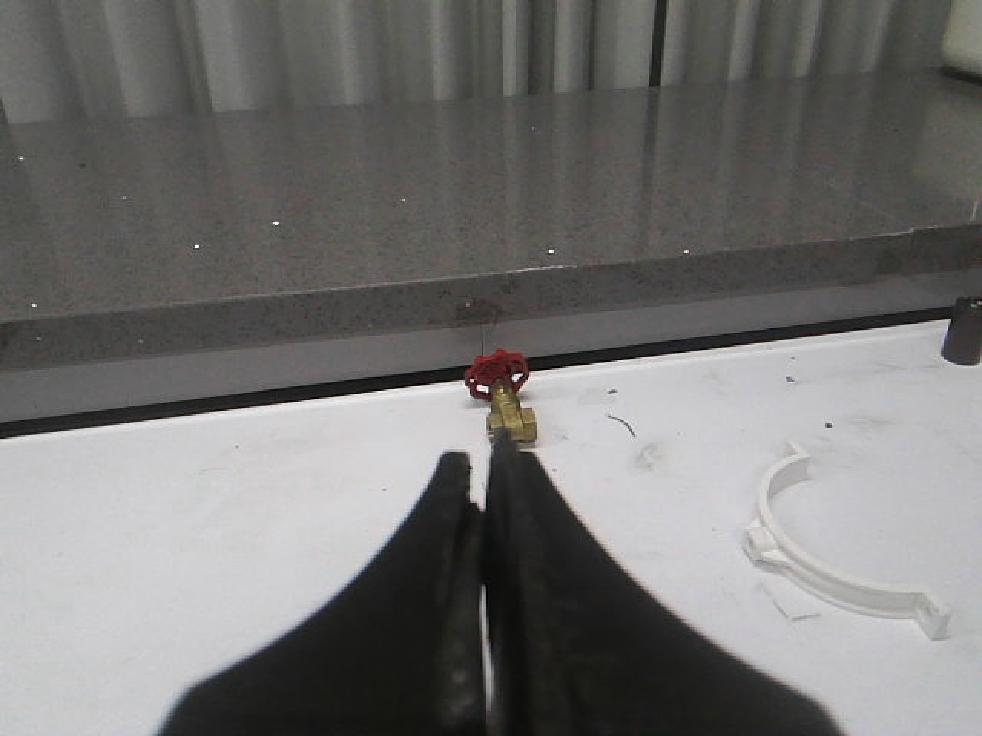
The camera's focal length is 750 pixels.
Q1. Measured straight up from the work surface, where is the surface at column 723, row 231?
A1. 95 mm

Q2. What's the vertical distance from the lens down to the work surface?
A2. 341 mm

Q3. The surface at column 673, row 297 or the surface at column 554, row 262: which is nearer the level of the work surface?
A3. the surface at column 673, row 297

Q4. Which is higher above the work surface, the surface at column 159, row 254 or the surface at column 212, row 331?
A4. the surface at column 159, row 254

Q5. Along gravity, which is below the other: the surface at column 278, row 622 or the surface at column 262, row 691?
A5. the surface at column 278, row 622

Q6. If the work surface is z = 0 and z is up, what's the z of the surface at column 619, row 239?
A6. 94 mm

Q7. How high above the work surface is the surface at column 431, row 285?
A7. 89 mm

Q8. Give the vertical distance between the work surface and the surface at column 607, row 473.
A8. 0 mm

